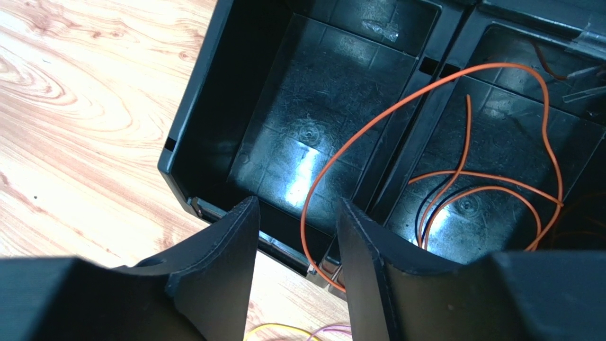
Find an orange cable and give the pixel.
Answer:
(395,105)

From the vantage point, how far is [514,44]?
14.2cm

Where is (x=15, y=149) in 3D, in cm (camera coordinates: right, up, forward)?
(-29.9, 2.1, 31.8)

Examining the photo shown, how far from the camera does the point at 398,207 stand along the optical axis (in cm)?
22.0

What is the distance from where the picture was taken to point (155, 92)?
0.270 meters

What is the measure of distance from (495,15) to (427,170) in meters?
0.108

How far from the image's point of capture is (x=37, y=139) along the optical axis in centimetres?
31.0

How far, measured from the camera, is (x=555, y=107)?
192 mm

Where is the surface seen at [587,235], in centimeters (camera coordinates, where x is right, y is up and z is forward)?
(17.7, -4.1, 18.6)

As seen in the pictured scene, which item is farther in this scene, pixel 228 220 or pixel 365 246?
pixel 228 220

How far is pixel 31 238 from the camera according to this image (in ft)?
1.049

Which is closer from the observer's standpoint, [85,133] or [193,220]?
[193,220]

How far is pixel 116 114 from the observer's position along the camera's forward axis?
282mm

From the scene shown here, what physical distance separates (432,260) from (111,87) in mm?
310

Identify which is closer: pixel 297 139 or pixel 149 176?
pixel 297 139

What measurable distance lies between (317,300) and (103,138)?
24.5 cm

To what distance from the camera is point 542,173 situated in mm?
196

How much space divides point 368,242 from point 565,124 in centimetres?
18.8
